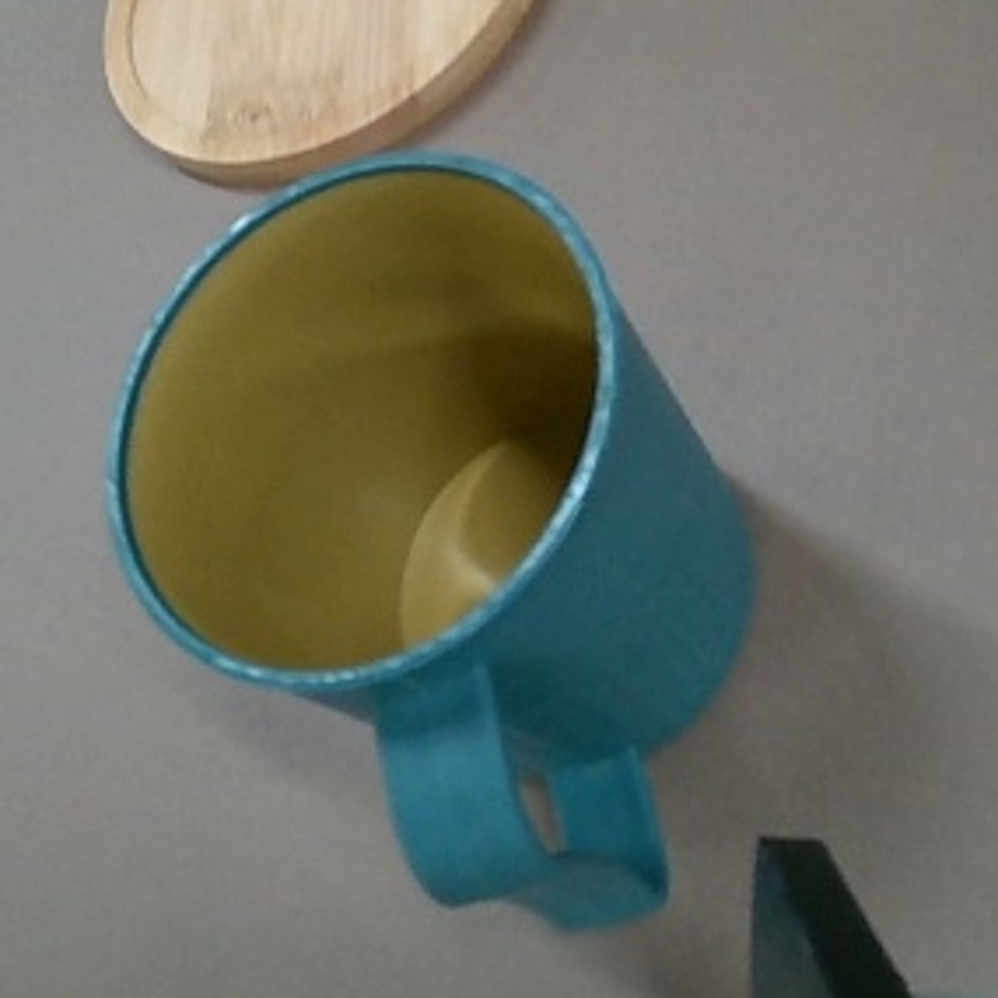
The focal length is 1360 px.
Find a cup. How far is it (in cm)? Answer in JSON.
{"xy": [432, 460], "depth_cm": 27.0}
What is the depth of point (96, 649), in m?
0.32
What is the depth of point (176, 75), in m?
0.38
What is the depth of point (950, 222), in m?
0.27
